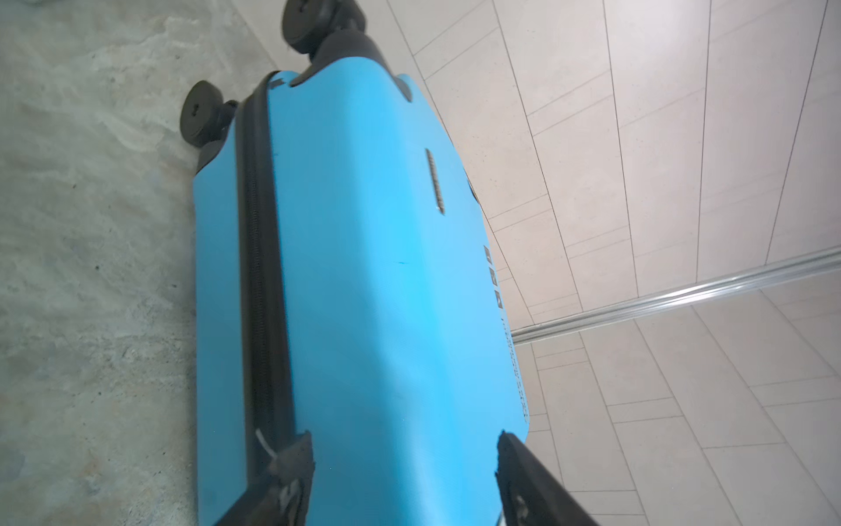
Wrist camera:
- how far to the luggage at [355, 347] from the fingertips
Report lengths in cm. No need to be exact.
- 6 centimeters
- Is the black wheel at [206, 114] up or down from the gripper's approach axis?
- up
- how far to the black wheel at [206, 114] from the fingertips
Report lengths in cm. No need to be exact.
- 34 centimeters
